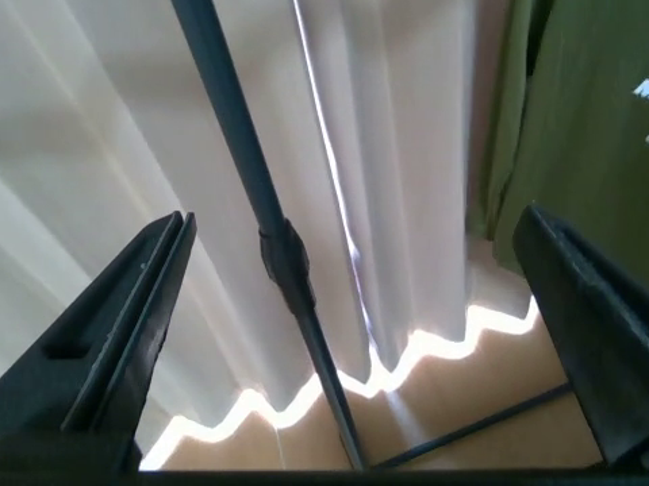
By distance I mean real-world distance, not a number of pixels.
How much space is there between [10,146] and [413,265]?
1.648 feet

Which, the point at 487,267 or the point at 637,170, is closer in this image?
the point at 637,170

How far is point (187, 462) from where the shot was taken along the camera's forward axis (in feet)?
2.96

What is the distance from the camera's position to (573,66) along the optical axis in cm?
45.6

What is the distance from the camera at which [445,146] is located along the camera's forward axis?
51.8cm

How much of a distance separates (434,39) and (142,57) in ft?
0.89

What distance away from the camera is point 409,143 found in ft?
1.66

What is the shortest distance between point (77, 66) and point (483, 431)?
897 mm

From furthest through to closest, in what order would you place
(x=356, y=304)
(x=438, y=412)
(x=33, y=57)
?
1. (x=438, y=412)
2. (x=356, y=304)
3. (x=33, y=57)

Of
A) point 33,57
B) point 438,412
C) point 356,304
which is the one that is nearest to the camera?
point 33,57

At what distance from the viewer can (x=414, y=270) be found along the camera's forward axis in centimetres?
65.9

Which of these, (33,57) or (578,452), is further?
(578,452)

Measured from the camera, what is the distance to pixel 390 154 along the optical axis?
1.674 feet

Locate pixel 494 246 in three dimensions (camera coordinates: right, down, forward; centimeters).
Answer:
(25.5, 0.5, 66.6)

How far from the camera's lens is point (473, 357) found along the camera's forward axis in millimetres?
961

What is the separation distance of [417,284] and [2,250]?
21.00 inches

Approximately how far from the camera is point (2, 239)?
44.1 centimetres

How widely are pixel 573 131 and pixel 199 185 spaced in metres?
0.42

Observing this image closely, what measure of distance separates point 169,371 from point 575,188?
613 millimetres

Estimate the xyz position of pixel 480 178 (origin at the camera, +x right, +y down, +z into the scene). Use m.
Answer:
(0.207, -0.085, 0.585)

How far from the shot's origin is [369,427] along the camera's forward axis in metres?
0.91

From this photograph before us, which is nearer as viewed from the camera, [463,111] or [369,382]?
[463,111]

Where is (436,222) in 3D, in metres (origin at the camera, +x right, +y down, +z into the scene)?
(0.150, -0.028, 0.596)
